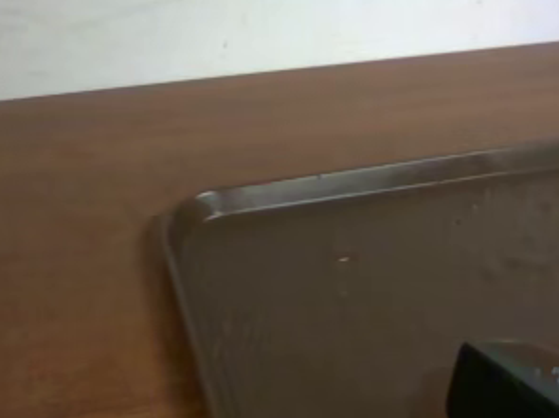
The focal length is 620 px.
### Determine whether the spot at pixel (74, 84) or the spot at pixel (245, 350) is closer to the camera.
the spot at pixel (245, 350)

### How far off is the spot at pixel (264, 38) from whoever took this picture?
about 60.8 centimetres

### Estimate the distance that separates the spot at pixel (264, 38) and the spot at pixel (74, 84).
about 19.2 centimetres

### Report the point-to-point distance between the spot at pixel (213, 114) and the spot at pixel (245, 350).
about 27.8 centimetres

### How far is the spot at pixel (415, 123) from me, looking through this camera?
about 54.4 centimetres

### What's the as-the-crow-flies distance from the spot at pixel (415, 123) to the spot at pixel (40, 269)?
about 33.2 centimetres

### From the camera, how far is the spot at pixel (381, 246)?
about 40.4 centimetres

